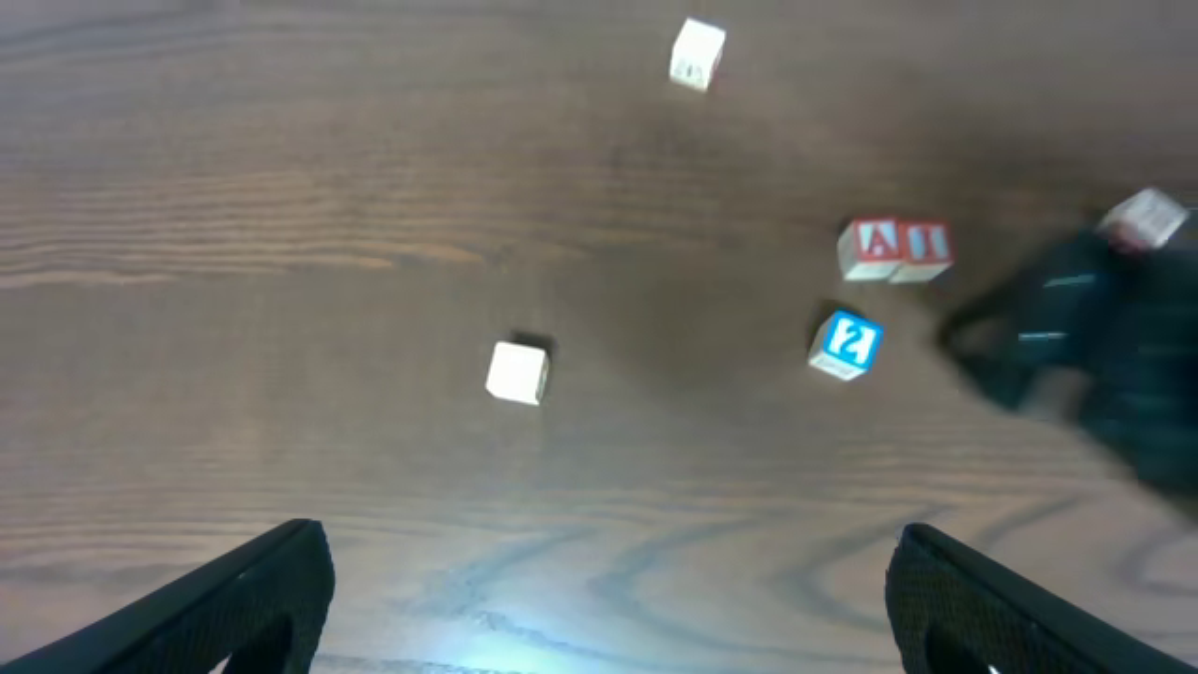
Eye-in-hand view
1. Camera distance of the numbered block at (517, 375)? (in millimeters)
371 mm.
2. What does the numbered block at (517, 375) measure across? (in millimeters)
34 mm.
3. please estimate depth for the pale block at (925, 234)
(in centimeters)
39 cm.
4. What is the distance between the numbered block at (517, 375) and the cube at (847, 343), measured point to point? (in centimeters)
20 cm.
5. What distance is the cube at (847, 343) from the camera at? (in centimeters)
37 cm.
